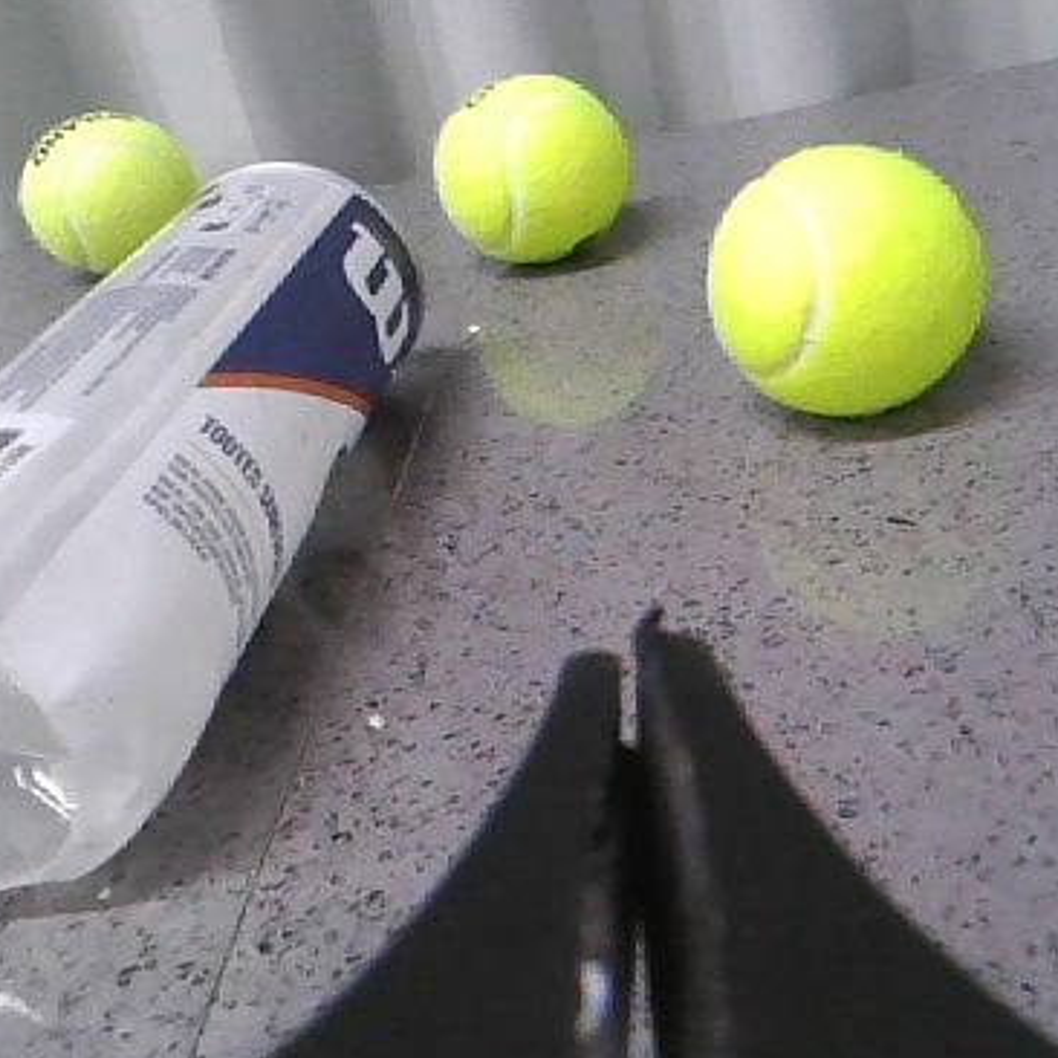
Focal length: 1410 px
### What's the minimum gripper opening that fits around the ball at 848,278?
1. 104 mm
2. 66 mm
2

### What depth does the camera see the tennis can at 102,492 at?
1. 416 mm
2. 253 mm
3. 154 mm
2

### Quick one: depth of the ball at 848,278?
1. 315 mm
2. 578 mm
1

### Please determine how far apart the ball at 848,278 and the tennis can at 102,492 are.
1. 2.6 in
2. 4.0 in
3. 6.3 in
3

